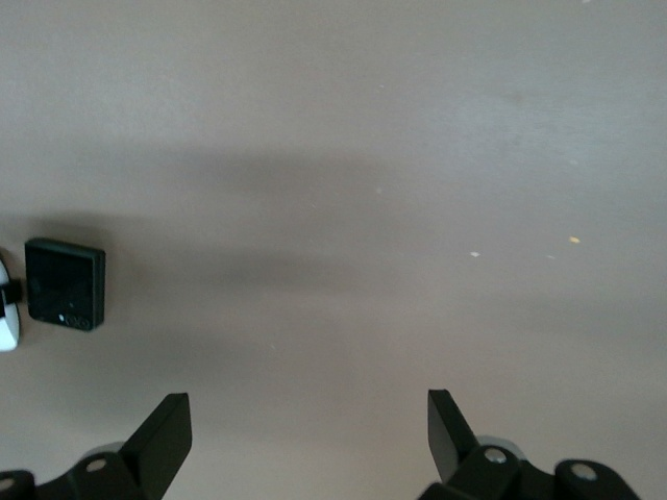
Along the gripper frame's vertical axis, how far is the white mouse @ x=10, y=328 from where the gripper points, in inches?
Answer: down 1.9in
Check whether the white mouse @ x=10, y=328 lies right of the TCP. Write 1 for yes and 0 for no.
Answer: 0
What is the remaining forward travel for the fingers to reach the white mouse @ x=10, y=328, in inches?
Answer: 9.7in
